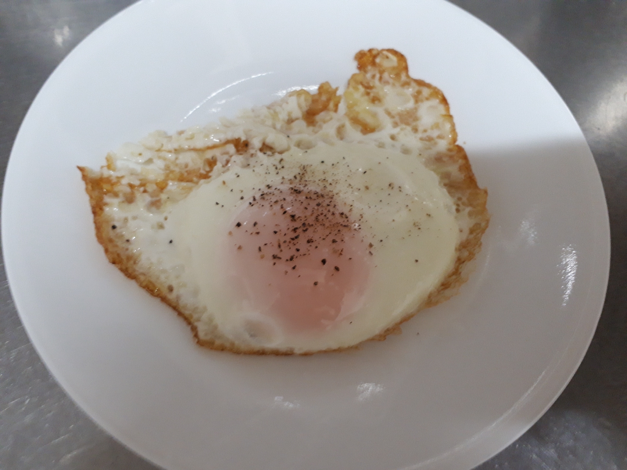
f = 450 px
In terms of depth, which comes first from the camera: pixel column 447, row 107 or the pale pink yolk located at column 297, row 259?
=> pale pink yolk located at column 297, row 259
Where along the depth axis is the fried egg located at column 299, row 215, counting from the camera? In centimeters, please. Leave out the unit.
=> 13.3
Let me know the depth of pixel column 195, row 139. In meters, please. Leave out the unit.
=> 0.146
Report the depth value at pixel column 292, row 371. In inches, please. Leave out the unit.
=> 4.9
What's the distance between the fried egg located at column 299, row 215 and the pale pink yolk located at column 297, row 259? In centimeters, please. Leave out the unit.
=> 1.3
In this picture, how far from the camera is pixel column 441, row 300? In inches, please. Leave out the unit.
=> 5.3
